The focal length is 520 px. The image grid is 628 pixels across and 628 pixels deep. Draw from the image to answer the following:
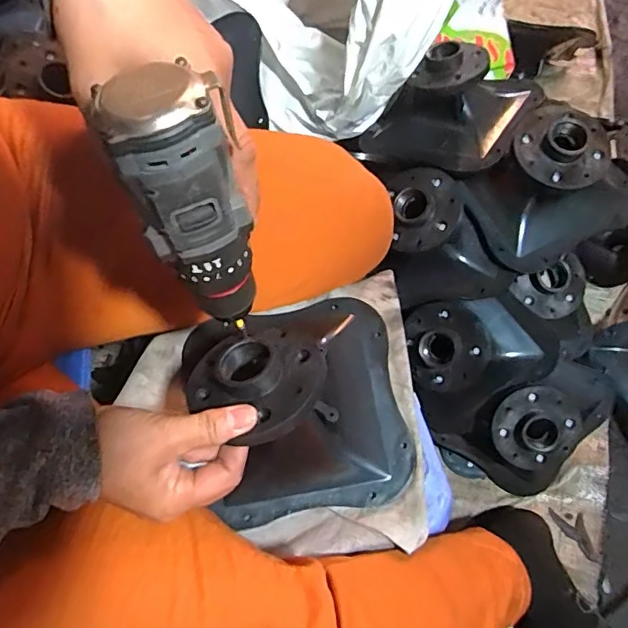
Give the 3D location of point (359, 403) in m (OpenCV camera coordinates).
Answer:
(0.040, 0.079, 0.457)

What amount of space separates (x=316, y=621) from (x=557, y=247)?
0.47 meters

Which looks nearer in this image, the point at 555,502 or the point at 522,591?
the point at 522,591

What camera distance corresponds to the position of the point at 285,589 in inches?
12.75

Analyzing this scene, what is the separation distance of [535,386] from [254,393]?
37.8 cm

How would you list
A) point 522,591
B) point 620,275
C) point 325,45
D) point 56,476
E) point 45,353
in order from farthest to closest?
point 620,275, point 325,45, point 522,591, point 45,353, point 56,476

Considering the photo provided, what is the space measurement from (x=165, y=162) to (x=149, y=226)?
1.70 inches

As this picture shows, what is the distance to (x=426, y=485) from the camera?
17.11 inches

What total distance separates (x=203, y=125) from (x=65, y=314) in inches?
9.83

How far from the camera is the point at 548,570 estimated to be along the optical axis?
57.0cm

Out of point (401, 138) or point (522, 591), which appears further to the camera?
point (401, 138)

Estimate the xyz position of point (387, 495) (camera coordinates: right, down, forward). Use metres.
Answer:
(0.060, 0.150, 0.428)

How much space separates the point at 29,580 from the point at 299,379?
0.19 metres

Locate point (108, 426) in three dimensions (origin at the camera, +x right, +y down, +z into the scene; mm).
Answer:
(-121, 66, 306)

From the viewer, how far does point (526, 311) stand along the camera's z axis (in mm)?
603

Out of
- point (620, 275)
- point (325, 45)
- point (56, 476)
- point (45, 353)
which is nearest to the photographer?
point (56, 476)

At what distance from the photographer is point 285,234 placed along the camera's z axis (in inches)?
18.37

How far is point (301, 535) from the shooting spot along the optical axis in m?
0.42

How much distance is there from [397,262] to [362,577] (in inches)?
13.39

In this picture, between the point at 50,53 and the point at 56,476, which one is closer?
the point at 56,476

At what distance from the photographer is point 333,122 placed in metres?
0.64

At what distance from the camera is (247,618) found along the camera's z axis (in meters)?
0.30

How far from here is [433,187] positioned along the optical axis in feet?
1.87
